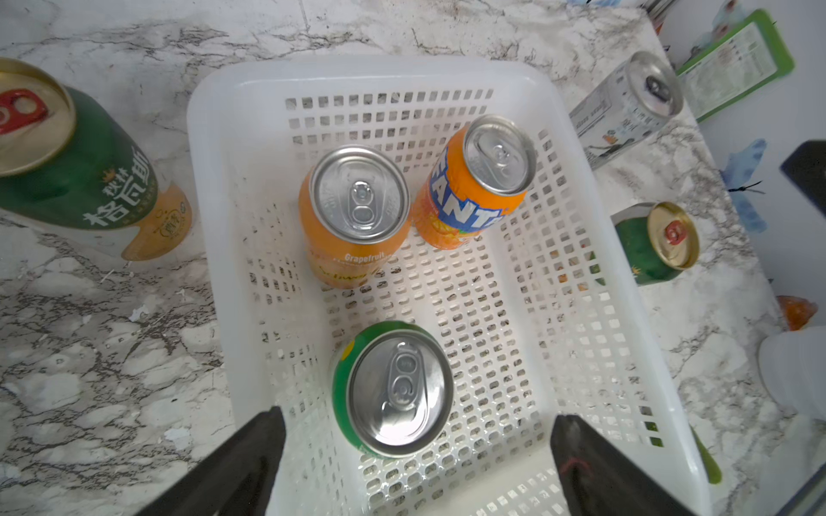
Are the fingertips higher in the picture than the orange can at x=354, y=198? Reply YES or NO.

NO

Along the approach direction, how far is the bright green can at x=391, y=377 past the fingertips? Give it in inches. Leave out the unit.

1.6

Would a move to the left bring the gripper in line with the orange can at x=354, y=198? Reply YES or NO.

YES

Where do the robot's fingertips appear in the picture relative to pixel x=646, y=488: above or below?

above

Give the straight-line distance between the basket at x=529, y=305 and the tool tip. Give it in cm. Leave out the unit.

21.2

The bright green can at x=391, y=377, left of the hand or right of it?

left

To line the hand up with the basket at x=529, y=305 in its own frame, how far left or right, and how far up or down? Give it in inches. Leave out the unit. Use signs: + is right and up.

[4.2, -2.8]

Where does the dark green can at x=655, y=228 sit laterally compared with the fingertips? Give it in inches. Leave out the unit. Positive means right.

7.4

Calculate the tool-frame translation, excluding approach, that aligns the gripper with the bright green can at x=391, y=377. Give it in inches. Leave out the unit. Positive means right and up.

[-0.5, -0.9]

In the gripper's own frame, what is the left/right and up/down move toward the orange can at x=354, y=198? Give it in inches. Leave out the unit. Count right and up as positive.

[-1.3, 1.9]

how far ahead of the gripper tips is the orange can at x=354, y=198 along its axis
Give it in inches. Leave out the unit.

3.5

